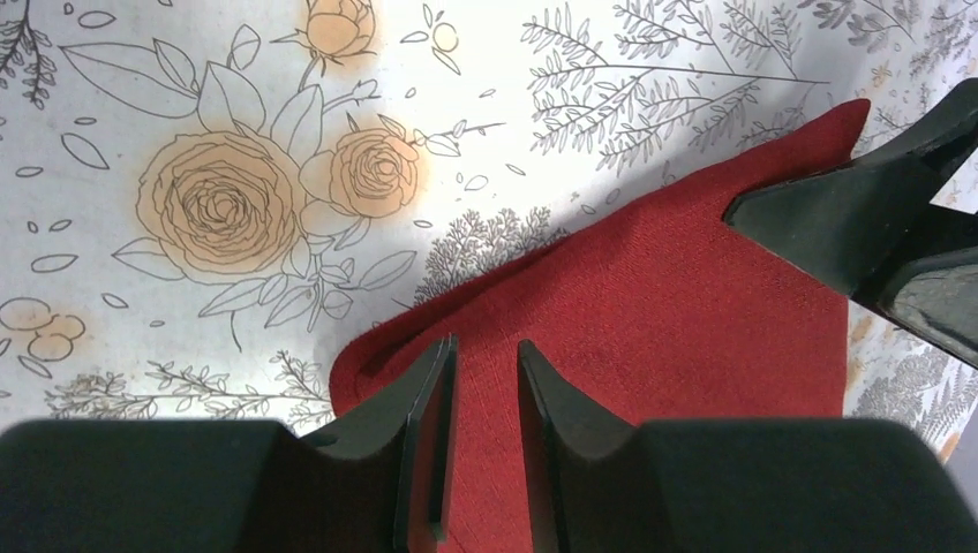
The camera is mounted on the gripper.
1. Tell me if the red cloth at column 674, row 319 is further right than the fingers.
yes
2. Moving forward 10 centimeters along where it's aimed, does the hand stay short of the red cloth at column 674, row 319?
no
